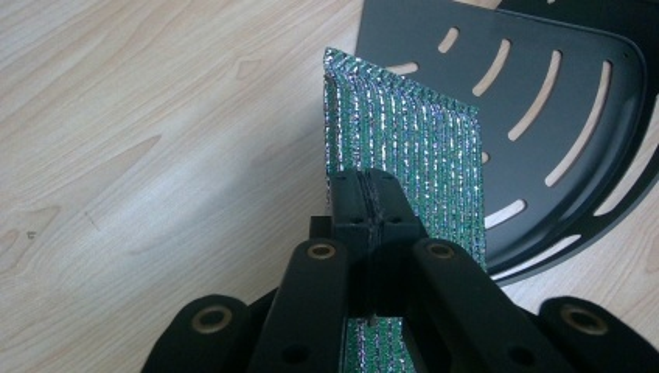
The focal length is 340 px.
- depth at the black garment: Can't see any black garment
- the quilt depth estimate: Quilt not found
- distance from camera to the spot at (x=620, y=294): 22 centimetres
